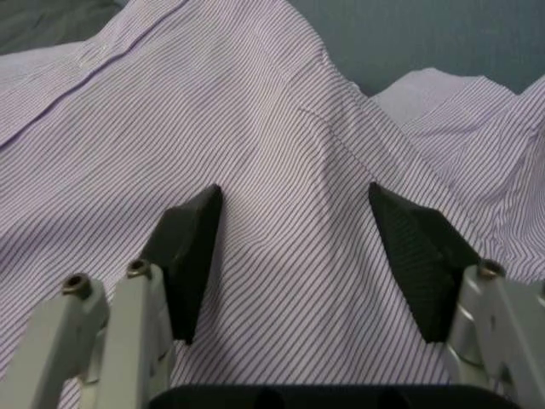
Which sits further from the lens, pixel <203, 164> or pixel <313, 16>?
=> pixel <313, 16>
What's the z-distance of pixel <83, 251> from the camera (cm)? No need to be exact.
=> ~14 centimeters
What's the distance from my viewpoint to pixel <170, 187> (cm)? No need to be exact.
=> ~15 centimeters
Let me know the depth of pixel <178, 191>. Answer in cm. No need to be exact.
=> ~15 centimeters
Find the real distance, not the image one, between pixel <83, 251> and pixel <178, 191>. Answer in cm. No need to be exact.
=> ~5 centimeters
